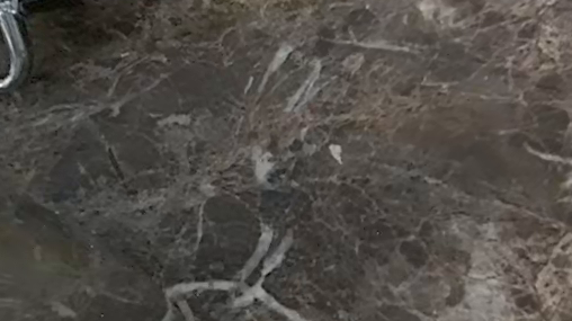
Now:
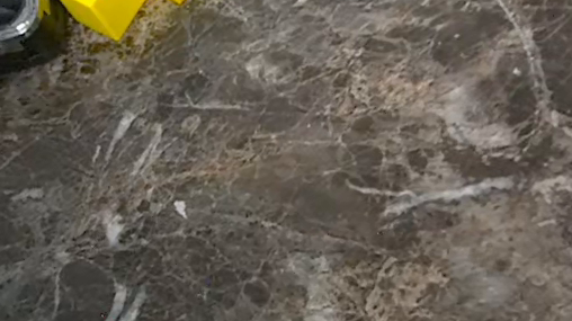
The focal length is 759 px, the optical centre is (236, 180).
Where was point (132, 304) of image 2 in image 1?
[278, 247]
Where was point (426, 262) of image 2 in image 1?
out of view
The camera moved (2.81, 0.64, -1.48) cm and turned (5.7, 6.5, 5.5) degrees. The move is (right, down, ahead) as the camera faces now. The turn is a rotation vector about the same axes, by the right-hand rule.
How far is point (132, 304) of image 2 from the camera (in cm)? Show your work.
Match in image 1: (278, 247)
Lens distortion: small, but non-square pixels can throw off triangulation
Depth ≈ 30.3 cm
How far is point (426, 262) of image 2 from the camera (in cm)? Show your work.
Match in image 1: out of view, so can't triangulate
Depth ≈ 27.5 cm
